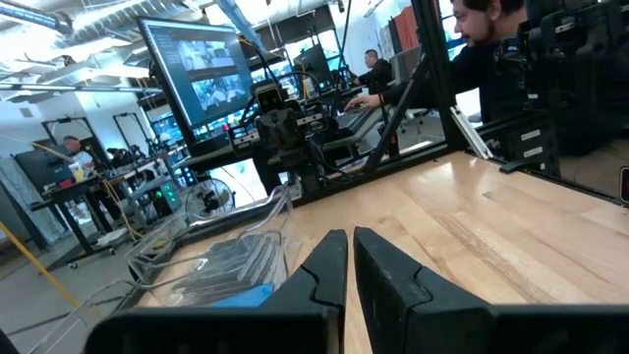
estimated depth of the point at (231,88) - 1524 millimetres
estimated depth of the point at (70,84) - 4495 millimetres
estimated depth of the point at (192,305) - 467 millimetres
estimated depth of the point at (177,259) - 706 millimetres
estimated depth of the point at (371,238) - 96 millimetres
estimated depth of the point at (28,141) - 4061 millimetres
